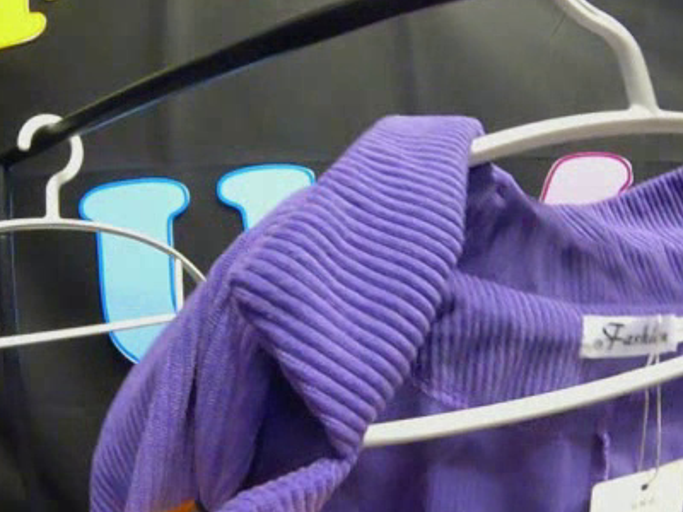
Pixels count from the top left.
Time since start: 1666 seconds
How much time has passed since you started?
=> 1666 seconds have passed since I started.
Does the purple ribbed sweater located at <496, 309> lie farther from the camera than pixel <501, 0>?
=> no
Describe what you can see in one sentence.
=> A purple ribbed garment with a wide collar hangs on a white hanger, with an empty white hanger on a black bar and colourful letter-like cutouts on a dark background behind it.
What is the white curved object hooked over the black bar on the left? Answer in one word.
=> Hanger
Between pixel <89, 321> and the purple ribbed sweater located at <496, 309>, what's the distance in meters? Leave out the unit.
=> 0.687
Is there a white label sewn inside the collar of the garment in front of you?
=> Yes, there is a white label inside the collar.
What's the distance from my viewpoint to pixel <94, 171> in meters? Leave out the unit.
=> 0.709
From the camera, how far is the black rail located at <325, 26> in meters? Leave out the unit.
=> 0.228
